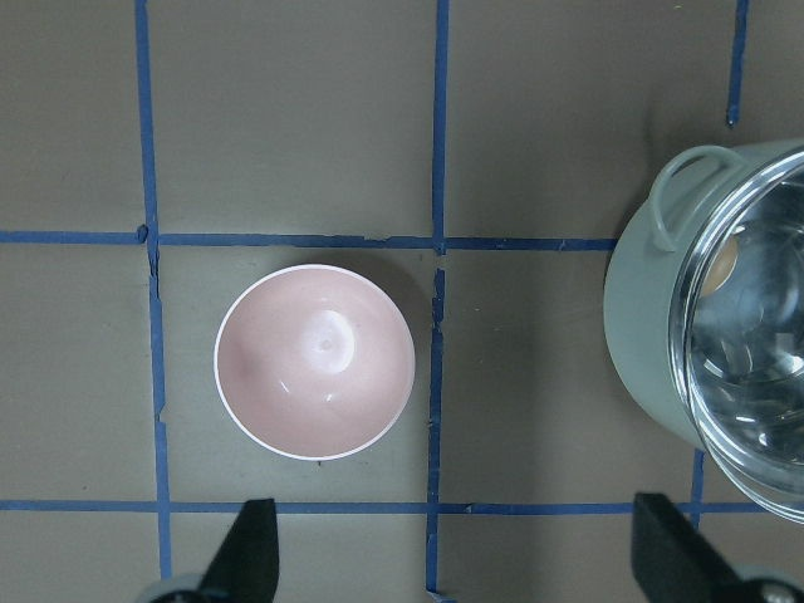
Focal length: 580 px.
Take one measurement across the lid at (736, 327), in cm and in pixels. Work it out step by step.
Physical span ≈ 19.2 cm
Edges: (736, 189), (736, 484)
Span in the image = 484 - 189 = 295 px
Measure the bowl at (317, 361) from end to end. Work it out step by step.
Physical span ≈ 14.9 cm
Edges: (214, 362), (413, 362)
Span in the image = 413 - 214 = 199 px
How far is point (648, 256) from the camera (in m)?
0.409
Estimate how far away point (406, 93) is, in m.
0.471
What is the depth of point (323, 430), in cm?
47.2
